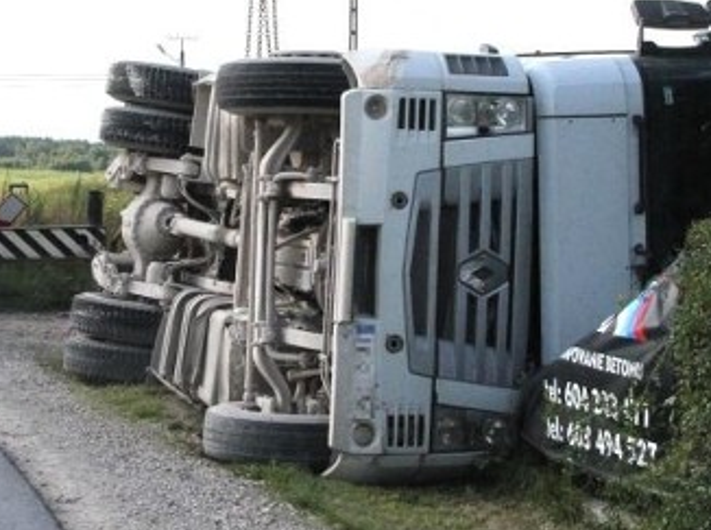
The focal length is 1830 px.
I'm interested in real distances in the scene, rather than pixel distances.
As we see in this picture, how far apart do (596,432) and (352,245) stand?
5.54 ft

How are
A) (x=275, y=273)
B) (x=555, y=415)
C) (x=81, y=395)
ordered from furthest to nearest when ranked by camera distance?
1. (x=81, y=395)
2. (x=275, y=273)
3. (x=555, y=415)

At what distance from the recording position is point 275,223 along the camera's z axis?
10429 mm

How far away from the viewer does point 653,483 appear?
6863mm

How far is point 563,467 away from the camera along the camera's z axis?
9006 mm

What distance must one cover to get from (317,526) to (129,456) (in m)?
2.20

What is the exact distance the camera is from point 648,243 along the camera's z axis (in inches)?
388

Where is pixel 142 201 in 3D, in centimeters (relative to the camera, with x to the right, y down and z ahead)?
(-162, -48, 1389)

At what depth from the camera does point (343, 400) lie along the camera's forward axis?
30.8 feet

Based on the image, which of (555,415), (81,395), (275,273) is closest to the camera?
(555,415)

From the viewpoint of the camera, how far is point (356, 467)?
9.55m

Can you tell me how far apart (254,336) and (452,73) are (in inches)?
79.0

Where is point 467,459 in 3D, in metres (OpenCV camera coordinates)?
(0.59, 1.02, 9.65)

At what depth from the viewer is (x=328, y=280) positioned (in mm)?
9945

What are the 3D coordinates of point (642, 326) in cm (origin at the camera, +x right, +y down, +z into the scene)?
(131, 28, 841)

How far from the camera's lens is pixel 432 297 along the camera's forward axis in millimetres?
9520

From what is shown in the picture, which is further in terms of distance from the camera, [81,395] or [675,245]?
[81,395]

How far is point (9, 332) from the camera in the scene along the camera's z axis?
18.6 meters

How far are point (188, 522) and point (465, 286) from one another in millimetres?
2058

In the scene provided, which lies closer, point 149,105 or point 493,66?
point 493,66

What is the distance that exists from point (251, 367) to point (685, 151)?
2.75 metres

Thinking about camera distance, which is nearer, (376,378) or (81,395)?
(376,378)

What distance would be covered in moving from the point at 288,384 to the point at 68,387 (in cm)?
380
